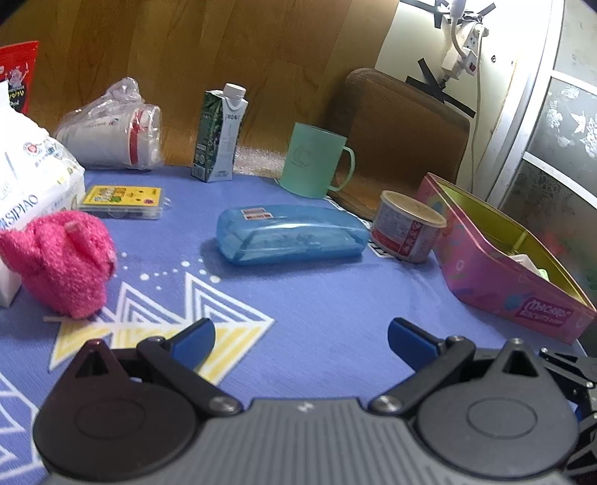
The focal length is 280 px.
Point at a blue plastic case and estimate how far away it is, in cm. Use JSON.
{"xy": [291, 235], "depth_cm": 22.2}
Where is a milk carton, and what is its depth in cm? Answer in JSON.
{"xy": [220, 138], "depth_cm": 32.0}
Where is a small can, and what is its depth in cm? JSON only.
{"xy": [407, 228], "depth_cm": 28.7}
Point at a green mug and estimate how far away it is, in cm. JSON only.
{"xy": [317, 164], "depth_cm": 38.0}
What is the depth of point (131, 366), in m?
0.078
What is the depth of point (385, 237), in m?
0.305
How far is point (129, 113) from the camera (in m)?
0.273
